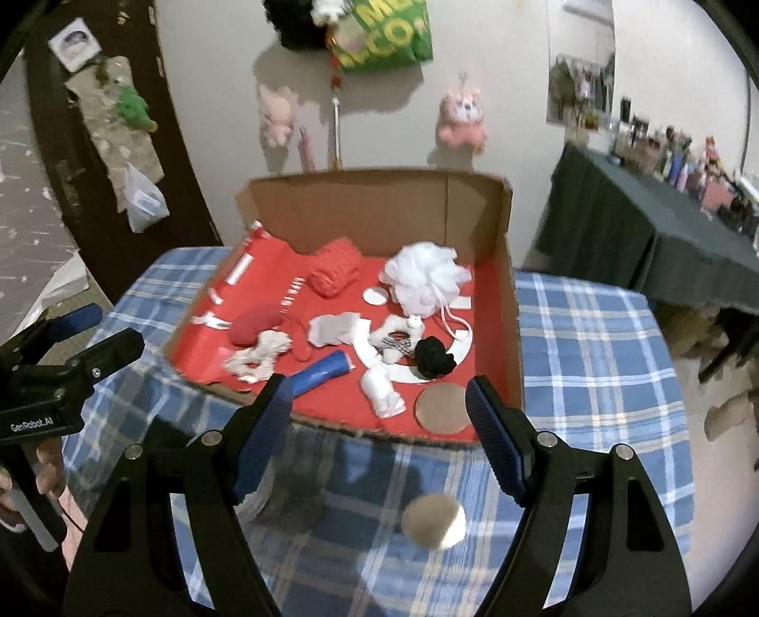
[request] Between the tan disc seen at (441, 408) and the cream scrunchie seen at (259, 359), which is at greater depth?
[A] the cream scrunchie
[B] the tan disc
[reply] [A] the cream scrunchie
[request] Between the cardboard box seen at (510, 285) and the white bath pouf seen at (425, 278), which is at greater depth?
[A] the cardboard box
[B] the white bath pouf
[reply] [B] the white bath pouf
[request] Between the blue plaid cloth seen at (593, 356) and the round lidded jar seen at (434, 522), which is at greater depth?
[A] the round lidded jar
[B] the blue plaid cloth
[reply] [B] the blue plaid cloth
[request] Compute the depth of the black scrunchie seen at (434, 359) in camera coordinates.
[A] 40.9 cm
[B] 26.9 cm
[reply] [B] 26.9 cm
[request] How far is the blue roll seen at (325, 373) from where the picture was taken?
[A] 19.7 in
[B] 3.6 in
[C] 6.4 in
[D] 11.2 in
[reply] [D] 11.2 in
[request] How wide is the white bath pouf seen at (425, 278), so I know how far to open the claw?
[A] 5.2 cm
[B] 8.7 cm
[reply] [B] 8.7 cm
